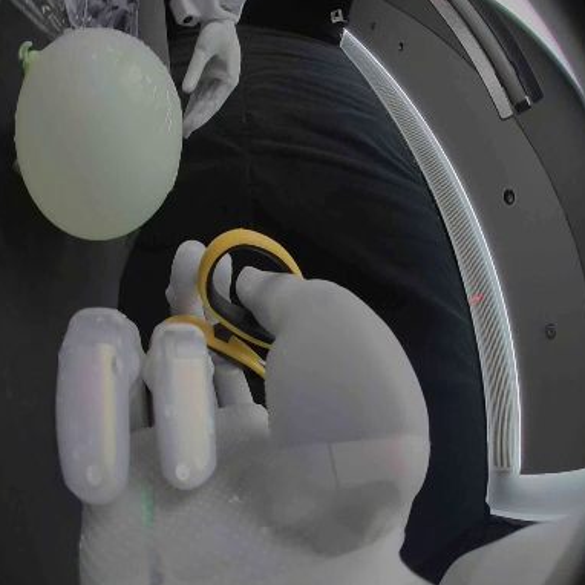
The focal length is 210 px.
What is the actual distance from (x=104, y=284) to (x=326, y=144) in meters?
1.174

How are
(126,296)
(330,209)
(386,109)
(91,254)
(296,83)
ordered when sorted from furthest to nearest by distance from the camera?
(386,109) > (296,83) > (330,209) > (126,296) > (91,254)

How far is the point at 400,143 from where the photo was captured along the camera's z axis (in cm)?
142.5

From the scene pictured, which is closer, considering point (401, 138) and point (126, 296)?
point (126, 296)

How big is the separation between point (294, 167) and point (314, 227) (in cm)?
27.4

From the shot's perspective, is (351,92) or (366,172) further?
(351,92)

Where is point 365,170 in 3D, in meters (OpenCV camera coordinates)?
(0.438, -0.565, 1.118)

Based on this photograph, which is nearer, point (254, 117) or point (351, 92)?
point (254, 117)

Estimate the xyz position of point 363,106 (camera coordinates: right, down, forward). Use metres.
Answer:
(0.625, -1.210, 1.424)

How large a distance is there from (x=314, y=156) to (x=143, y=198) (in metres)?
1.019

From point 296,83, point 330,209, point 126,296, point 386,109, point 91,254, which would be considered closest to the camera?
point 91,254

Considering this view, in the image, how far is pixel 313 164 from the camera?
97.6cm

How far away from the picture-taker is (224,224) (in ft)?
2.352

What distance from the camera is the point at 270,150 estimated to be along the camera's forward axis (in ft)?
2.991

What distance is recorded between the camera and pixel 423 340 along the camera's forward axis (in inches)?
36.30

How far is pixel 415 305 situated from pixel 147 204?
1110 millimetres

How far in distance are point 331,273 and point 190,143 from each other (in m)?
0.781

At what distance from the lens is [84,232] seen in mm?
120

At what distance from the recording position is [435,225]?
123.0cm

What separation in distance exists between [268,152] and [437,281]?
1.075m

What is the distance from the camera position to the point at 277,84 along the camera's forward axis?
114.9 centimetres

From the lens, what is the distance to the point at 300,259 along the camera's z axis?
2.593ft

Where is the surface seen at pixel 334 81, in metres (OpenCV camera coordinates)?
(0.412, -1.420, 1.428)
